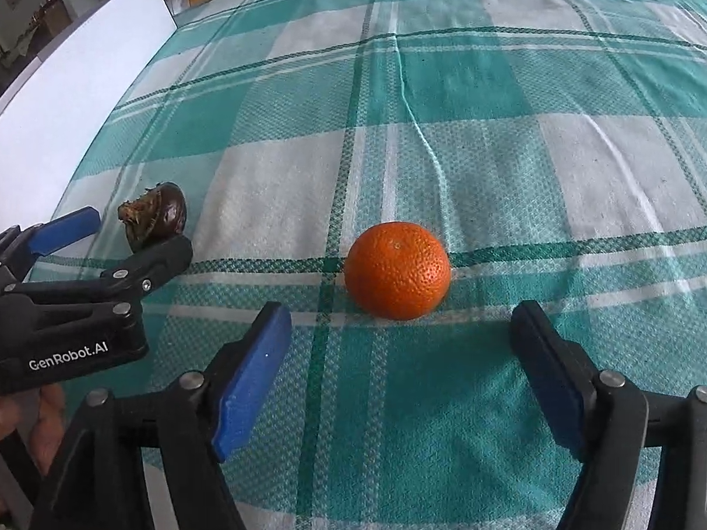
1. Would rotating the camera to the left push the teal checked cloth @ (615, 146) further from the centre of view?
yes
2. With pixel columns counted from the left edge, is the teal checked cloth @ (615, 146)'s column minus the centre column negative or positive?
positive
